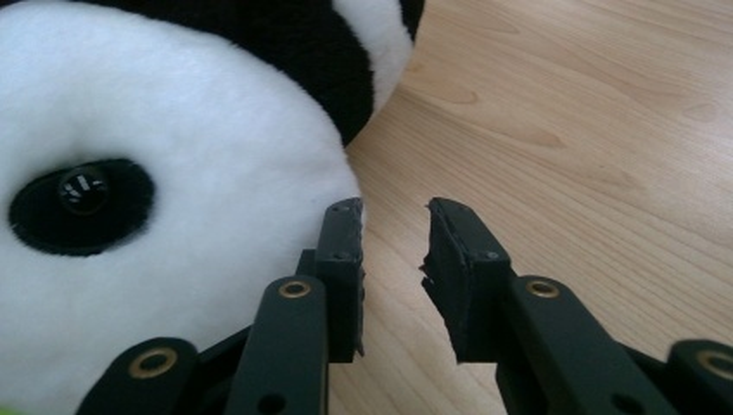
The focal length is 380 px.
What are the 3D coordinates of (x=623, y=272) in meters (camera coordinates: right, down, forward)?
(0.102, 0.025, 0.147)

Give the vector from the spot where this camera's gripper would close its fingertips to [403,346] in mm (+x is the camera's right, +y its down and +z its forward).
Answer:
(6, 45, 32)

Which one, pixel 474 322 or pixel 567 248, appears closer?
pixel 474 322

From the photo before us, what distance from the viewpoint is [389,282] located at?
15.8 centimetres

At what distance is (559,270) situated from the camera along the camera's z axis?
15.1 cm

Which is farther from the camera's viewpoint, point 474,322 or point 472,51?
point 472,51

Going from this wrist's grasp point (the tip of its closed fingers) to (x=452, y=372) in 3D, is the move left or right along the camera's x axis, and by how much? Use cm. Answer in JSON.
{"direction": "right", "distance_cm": 2.3}

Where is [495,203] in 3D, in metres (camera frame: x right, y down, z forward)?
(0.059, -0.002, 0.171)

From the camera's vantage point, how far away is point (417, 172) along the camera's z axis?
0.608ft

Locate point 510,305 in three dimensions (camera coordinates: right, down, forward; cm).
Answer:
(2.7, 1.8, 6.8)

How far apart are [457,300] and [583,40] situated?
21.4 cm

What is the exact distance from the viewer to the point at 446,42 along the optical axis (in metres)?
0.234

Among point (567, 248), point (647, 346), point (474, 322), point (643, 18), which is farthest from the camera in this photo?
point (643, 18)

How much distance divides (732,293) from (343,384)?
14.8 centimetres

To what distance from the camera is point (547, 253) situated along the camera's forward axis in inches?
6.10

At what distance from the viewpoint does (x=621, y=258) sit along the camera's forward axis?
0.491 feet

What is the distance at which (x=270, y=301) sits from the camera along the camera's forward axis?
6.7 centimetres

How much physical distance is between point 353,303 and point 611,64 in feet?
0.702

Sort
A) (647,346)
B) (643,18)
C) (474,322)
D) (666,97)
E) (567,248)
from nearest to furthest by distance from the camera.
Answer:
1. (474,322)
2. (647,346)
3. (567,248)
4. (666,97)
5. (643,18)

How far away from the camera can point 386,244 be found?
16.7 centimetres

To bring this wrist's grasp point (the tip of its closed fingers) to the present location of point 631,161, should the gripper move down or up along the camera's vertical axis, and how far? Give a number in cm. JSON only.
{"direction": "up", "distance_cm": 3.0}

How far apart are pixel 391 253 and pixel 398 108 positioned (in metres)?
0.089

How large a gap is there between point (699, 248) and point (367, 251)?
0.436ft

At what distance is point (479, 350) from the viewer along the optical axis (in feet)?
0.250

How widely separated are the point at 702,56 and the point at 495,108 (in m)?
0.115

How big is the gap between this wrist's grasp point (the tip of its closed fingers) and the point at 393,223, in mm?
60
